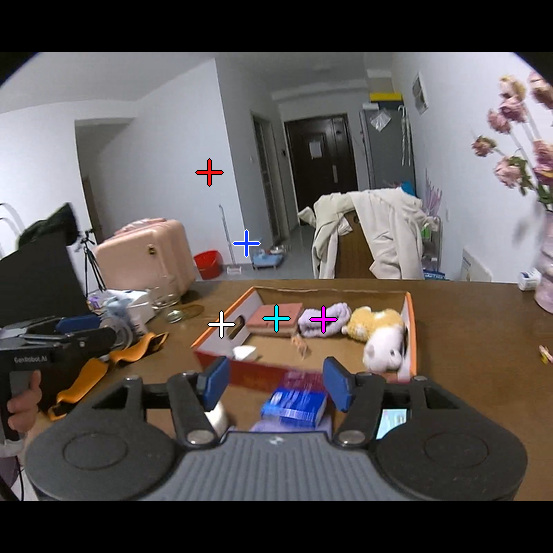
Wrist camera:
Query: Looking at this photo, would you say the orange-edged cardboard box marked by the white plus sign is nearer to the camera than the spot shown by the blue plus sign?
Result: yep
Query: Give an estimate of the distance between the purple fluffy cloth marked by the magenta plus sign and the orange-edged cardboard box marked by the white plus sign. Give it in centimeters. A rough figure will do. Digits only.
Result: 18
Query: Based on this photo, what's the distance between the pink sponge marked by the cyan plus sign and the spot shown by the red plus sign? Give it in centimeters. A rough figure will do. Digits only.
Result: 271
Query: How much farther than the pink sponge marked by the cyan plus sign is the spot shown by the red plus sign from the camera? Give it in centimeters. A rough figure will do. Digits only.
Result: 211
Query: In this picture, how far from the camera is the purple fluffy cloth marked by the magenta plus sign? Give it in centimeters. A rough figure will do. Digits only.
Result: 46
